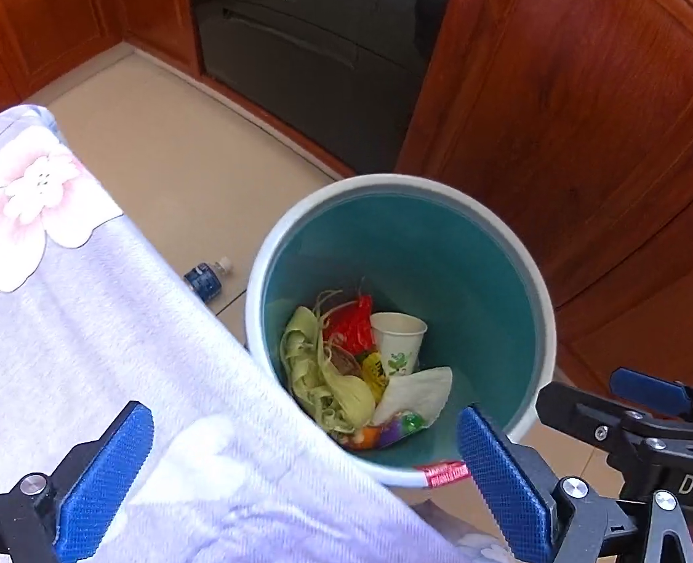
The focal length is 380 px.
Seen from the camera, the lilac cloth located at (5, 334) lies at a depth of 151mm.
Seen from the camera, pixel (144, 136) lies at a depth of 856mm.
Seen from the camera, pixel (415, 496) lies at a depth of 592mm.
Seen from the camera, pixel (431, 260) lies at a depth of 374mm.
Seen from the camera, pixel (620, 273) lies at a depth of 431mm.
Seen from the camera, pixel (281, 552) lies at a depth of 133mm.
